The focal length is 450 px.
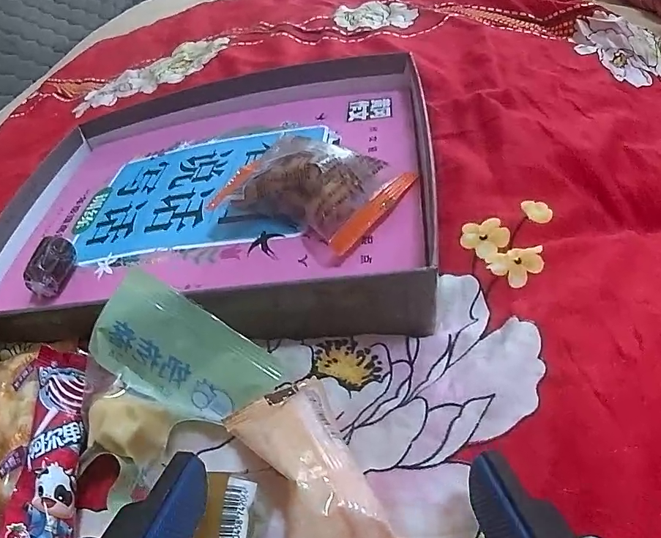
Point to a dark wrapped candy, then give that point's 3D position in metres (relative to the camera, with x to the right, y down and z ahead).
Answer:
(54, 263), at (-0.161, -0.009, 0.228)

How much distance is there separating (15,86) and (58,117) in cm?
44.6

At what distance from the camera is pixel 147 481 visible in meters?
0.148

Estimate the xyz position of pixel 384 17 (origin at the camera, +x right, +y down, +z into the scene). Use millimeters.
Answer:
(56, -278, 435)

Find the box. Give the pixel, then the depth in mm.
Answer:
[322,306], 167 mm

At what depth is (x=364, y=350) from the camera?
17.2 centimetres

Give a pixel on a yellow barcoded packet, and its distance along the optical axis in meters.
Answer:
[230,523], 0.116 meters

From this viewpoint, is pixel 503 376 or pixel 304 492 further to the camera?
pixel 503 376

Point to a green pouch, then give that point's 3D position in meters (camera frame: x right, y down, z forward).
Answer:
(171, 347), at (-0.062, 0.029, 0.165)

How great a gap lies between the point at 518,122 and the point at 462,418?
19.3 centimetres

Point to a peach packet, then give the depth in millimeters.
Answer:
(325,487), 121 millimeters

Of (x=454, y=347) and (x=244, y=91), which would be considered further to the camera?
(x=244, y=91)

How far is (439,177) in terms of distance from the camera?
0.778ft

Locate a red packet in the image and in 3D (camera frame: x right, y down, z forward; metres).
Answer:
(50, 457), at (-0.109, 0.067, 0.137)

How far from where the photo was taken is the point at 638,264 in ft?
0.571

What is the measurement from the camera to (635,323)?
0.146 metres

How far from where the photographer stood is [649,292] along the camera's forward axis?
15.8cm

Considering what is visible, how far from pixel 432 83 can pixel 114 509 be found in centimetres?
33.1

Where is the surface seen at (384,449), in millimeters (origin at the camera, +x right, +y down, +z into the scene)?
(18, 60, 141)

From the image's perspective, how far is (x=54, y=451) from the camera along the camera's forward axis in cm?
14.0

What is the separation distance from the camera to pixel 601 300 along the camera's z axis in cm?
15.9

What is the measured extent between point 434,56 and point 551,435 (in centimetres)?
32.8

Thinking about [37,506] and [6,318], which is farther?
[6,318]
